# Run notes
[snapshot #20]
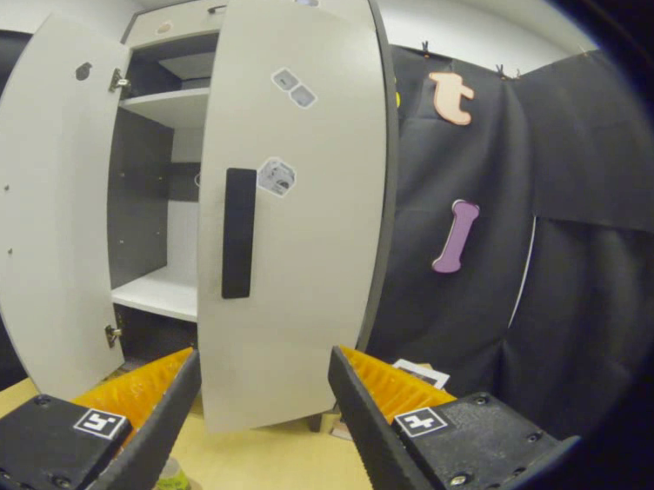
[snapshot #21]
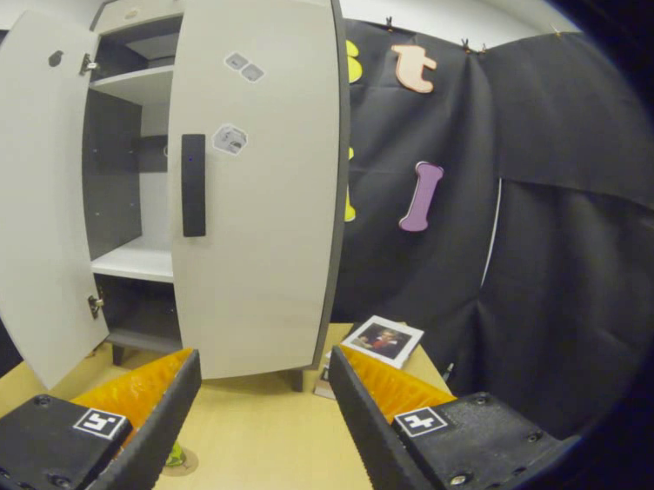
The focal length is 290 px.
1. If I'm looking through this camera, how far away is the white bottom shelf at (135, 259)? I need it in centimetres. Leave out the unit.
47.9
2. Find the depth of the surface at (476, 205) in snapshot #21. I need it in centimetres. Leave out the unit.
96.7
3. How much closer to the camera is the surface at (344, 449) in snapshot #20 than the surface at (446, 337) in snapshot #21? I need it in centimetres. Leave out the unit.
65.5
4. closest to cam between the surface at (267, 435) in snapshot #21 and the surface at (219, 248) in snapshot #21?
surface at (219, 248) in snapshot #21
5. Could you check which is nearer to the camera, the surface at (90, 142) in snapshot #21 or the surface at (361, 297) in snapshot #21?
surface at (90, 142) in snapshot #21
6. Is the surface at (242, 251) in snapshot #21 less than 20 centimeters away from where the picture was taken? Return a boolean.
False
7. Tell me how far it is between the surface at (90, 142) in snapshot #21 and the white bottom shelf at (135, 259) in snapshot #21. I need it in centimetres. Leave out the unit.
30.7
